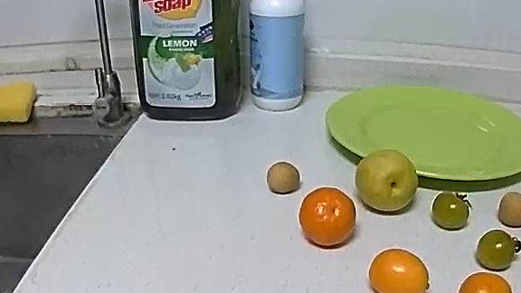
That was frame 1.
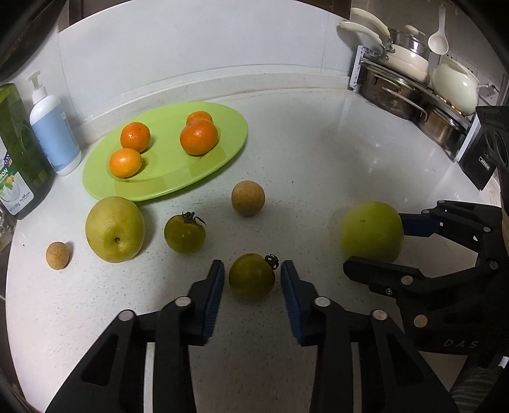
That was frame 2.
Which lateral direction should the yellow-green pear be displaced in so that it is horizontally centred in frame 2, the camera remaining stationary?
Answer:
Right
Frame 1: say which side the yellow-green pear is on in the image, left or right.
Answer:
Right
